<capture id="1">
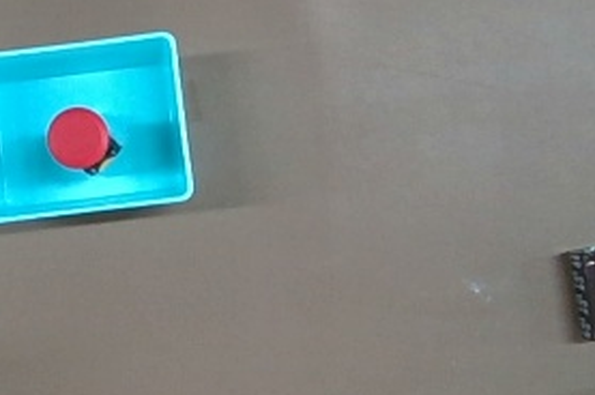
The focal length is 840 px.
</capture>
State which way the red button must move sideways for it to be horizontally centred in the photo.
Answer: right
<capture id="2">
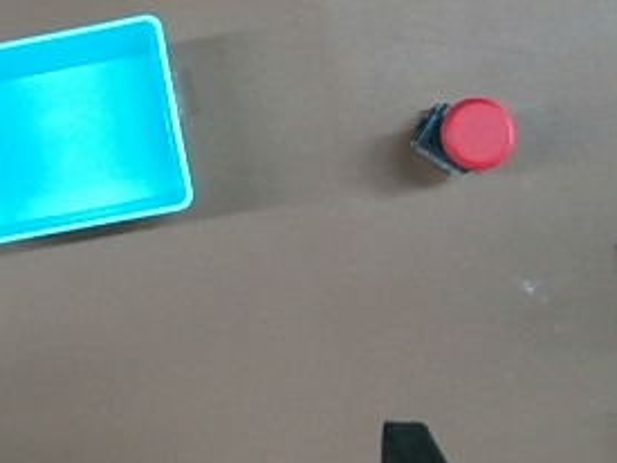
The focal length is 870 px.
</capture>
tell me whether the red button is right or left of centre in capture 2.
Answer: right
